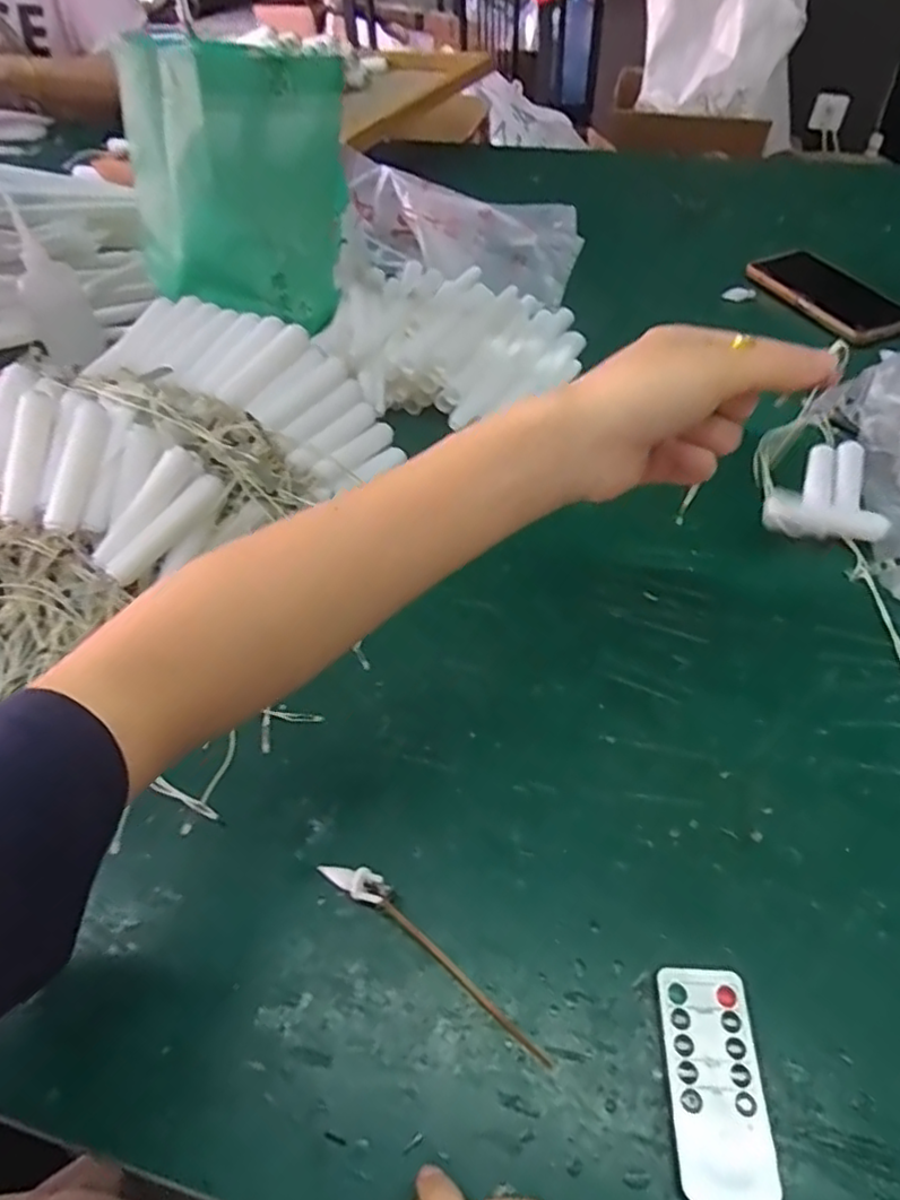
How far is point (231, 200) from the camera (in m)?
0.544
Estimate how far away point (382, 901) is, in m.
0.329
